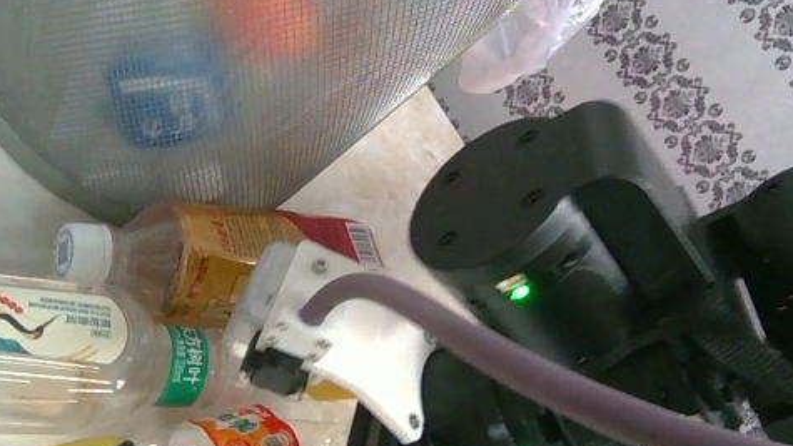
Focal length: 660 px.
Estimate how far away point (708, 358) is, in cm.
19.9
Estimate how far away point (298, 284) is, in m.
0.227
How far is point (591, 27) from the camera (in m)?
0.745
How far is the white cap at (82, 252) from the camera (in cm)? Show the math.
Real size ≈ 2.7 cm
Endpoints: (54, 249), (110, 256)
Size in pixels = √((110 - 54)² + (256 - 249)²) = 56 px
Distance from the camera = focal length × real size / size in pixels = 660 × 2.7 / 56 = 31.8 cm
